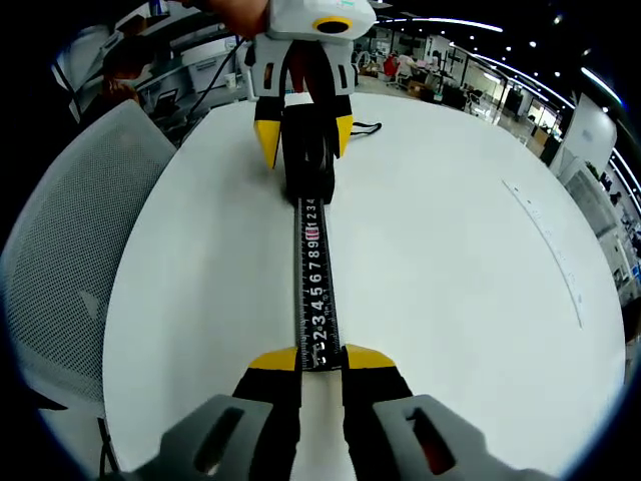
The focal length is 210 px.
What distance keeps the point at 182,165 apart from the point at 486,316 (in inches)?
16.56

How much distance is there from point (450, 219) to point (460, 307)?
100mm

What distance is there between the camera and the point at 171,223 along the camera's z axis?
18.6 centimetres

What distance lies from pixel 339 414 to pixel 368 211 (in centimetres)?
17.2

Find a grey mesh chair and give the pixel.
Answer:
[75,229]

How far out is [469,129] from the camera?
16.41 inches

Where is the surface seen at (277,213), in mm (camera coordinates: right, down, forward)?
(-44, -32, 195)

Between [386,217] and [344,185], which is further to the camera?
[344,185]

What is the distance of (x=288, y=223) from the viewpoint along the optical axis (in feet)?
0.615

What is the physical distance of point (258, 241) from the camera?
0.176m

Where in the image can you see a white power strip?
(546, 235)

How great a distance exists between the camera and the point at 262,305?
0.143 m

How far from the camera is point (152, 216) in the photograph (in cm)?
19.3

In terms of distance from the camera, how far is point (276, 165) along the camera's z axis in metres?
0.243

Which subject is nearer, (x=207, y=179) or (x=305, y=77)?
(x=305, y=77)

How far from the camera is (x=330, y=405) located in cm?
10.5

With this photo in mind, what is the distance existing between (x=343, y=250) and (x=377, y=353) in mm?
94

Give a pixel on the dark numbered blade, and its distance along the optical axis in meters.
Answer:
(314,280), 0.144 meters

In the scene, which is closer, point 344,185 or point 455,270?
point 455,270

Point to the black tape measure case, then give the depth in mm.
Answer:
[308,149], 170 mm

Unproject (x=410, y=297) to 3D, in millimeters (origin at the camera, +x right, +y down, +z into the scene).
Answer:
(65, 37, 149)
